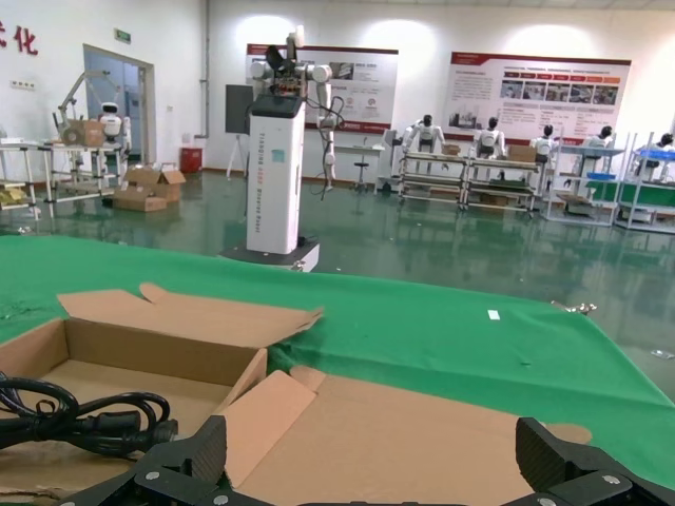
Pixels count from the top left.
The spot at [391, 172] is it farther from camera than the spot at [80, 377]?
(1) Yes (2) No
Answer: (1) Yes
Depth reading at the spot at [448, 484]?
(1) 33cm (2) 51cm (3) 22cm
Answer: (1) 33cm
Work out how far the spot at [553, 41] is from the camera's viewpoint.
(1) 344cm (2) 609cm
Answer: (2) 609cm
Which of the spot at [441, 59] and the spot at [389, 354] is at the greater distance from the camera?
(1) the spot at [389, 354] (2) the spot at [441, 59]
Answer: (2) the spot at [441, 59]
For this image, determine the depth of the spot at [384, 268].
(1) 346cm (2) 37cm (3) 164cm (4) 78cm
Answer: (1) 346cm
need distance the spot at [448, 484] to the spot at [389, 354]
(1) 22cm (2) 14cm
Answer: (1) 22cm
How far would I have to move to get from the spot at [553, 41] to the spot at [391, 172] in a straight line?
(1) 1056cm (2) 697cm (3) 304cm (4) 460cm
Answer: (3) 304cm
